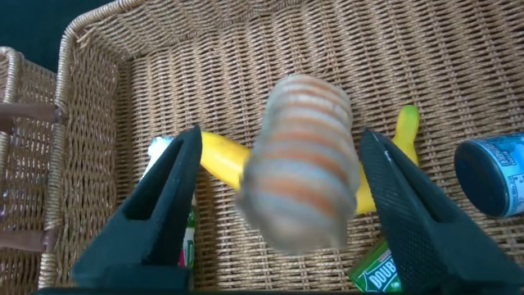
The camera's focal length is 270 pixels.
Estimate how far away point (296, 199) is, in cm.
13.6
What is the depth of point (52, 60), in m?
0.334
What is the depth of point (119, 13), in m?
0.254
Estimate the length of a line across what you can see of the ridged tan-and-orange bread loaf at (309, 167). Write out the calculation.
Real span: about 6.7 cm
Edge pixels: (251, 152), (359, 180)
Apparent span = sqrt((359 - 251)^2 + (180 - 152)^2) = 112 px
